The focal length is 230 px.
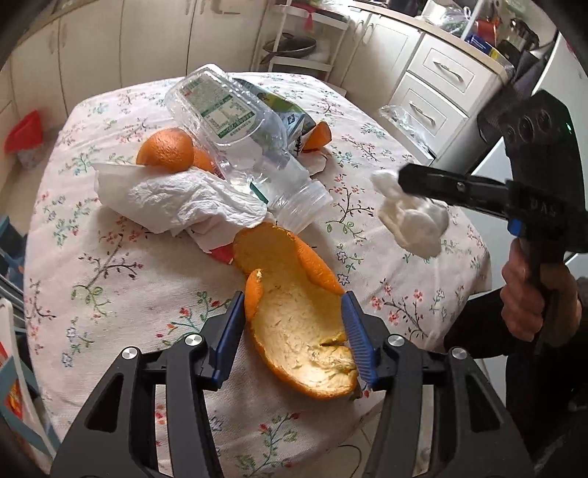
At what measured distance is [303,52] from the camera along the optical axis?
81.5cm

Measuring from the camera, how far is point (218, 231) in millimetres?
136

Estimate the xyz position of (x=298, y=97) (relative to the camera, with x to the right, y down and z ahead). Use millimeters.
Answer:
(10, -233, 321)

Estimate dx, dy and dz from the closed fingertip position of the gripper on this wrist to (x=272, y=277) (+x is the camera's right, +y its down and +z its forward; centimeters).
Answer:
(-1.1, -1.4, -0.4)

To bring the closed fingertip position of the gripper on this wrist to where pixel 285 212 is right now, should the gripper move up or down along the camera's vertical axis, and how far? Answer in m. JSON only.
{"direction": "up", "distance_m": 0.052}

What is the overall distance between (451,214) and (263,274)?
10.45 inches

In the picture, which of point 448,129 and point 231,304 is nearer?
point 231,304

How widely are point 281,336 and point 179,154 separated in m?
0.13

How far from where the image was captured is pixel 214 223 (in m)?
0.13

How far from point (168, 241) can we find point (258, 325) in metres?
0.08

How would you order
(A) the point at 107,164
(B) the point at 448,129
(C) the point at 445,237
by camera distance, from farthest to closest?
(B) the point at 448,129, (C) the point at 445,237, (A) the point at 107,164

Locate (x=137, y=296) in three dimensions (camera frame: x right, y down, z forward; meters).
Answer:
(-0.093, 0.034, 0.111)

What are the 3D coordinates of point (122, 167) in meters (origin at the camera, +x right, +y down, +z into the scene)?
(-0.123, -0.052, 0.124)

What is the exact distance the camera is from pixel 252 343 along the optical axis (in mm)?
117

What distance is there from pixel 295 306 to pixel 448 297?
0.15 metres

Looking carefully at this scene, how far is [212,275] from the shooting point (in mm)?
134

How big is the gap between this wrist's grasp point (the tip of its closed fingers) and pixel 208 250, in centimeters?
6.2

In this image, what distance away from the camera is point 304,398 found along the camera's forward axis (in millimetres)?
105

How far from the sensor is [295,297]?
4.88 inches

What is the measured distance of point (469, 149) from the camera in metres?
0.69

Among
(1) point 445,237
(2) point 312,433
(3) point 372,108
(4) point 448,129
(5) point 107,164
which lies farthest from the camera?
(3) point 372,108

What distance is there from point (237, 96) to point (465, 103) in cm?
82.5

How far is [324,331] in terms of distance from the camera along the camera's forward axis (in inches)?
4.67

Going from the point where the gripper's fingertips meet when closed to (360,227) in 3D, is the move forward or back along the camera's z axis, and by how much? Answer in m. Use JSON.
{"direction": "forward", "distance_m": 0.060}

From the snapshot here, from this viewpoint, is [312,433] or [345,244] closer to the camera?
[312,433]

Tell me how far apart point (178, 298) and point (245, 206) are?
68mm

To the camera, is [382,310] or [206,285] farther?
[382,310]
